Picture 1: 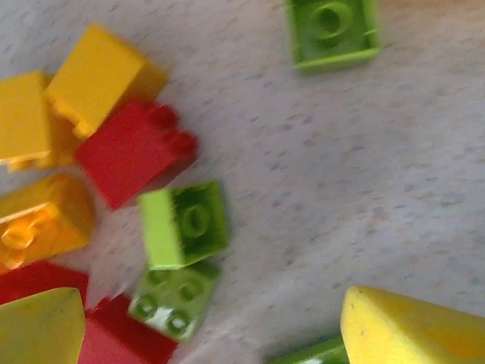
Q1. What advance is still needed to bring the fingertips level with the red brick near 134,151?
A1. Approx. 7.8 cm.

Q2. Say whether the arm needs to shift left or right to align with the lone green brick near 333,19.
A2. Right.

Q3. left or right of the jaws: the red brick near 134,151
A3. Left.

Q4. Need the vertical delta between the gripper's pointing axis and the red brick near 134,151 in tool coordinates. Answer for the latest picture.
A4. Up: 0.5 cm.

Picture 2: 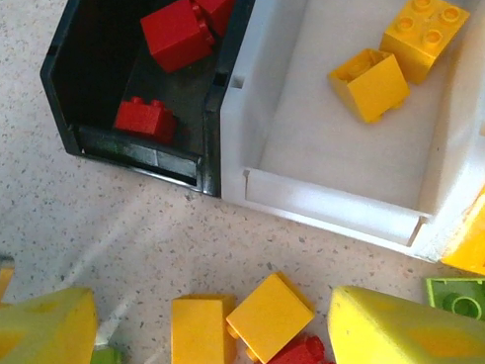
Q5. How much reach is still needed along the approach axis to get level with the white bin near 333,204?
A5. Approx. 10.7 cm.

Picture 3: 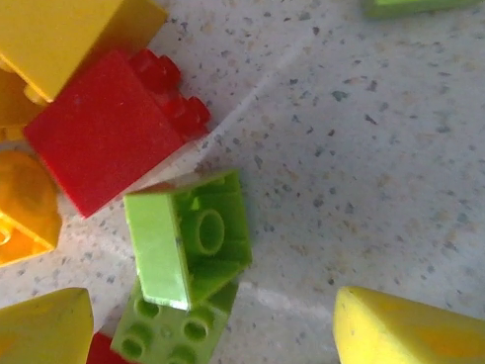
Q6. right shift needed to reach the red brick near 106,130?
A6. No.

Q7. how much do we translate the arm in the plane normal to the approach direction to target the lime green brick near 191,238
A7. Left: 0.6 cm, then up: 0.6 cm.

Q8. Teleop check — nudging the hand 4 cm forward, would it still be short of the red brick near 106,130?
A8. No.

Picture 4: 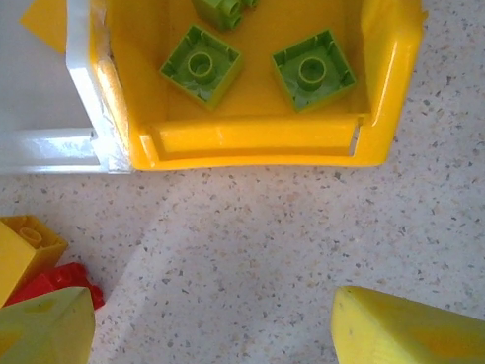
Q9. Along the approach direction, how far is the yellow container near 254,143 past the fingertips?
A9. Approx. 9.6 cm.

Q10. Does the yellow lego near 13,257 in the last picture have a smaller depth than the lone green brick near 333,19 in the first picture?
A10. No.

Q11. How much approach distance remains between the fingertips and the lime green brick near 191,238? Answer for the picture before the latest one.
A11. Approx. 1.9 cm.

